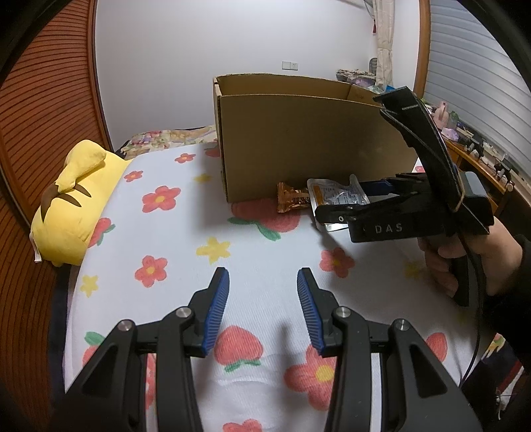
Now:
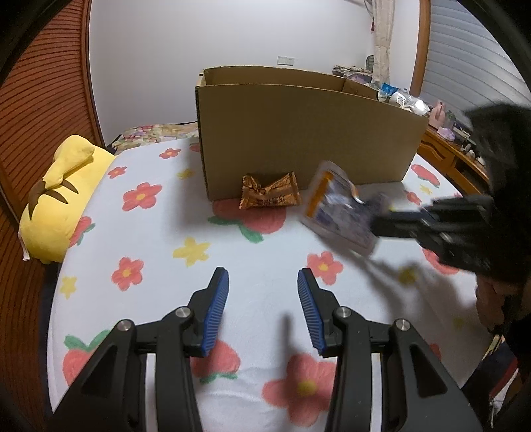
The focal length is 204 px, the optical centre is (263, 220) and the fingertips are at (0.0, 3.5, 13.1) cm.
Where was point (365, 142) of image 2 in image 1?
[371, 146]
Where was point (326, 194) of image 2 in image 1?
[336, 195]
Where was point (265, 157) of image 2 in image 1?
[280, 161]
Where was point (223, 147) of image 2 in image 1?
[242, 152]
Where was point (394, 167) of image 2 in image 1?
[398, 169]
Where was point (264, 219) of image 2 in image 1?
[280, 219]
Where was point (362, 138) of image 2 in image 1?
[369, 143]
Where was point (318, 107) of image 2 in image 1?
[329, 115]
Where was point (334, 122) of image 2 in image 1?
[342, 129]
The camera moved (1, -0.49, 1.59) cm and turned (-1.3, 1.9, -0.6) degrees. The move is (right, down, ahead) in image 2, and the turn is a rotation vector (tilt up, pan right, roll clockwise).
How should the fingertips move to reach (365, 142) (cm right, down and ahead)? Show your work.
In image 1: (371, 146)
Lens distortion: too large to triangulate
Depth by eye ≈ 20.4 cm
Right of the camera ≈ 11.8 cm
Down from the camera ≈ -9.1 cm
Offset = (right, down, depth) - fingertips = (11.8, -9.1, 20.4) - (0.0, 3.5, 13.1) = (11.8, -12.6, 7.3) cm
Between the fingers? no
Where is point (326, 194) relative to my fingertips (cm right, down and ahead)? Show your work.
In image 1: (336, 195)
Lens distortion: small
Without the rotation = (336, 195) rotated by (1.3, -1.9, 0.6) degrees = (329, 191)
Disparity in x = 329 - 326 = 3 px, too small to triangulate
Depth by eye ≈ 18.0 cm
Right of the camera ≈ 5.7 cm
Down from the camera ≈ -2.4 cm
Offset = (right, down, depth) - fingertips = (5.7, -2.4, 18.0) - (0.0, 3.5, 13.1) = (5.7, -5.9, 4.9) cm
Between the fingers? no
